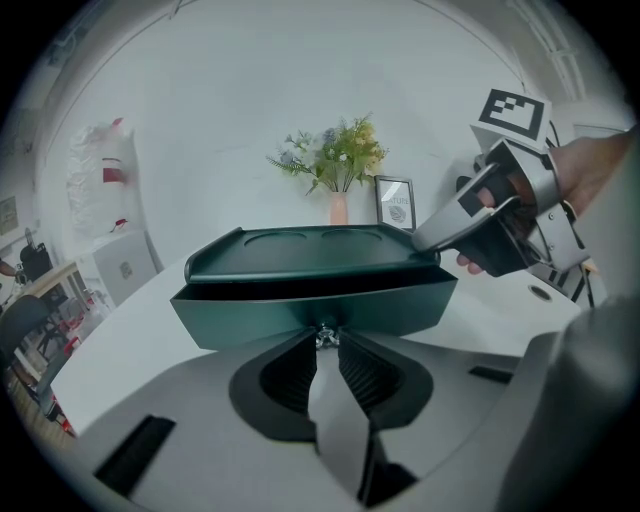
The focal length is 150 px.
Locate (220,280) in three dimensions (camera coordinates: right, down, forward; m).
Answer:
(-0.090, 0.024, 0.116)

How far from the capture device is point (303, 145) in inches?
14.63

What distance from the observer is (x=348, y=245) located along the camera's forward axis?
16.6cm

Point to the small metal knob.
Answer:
[323,337]

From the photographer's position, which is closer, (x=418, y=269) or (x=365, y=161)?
(x=418, y=269)

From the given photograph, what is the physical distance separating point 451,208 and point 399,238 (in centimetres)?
8.6

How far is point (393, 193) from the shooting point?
19.25 inches

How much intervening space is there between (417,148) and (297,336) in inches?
27.35

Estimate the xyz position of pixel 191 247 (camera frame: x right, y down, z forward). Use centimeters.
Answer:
(-53.6, -2.5, 50.1)

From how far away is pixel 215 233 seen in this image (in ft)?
1.625

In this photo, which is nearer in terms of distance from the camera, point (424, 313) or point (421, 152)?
point (424, 313)

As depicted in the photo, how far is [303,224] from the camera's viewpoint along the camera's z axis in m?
0.521

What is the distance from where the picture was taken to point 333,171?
370 millimetres

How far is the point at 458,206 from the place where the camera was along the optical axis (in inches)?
3.73

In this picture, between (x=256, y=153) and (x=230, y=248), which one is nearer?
(x=230, y=248)

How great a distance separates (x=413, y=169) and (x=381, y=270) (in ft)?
1.860

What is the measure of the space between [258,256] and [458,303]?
0.265 meters

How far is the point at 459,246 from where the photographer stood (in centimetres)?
12.7
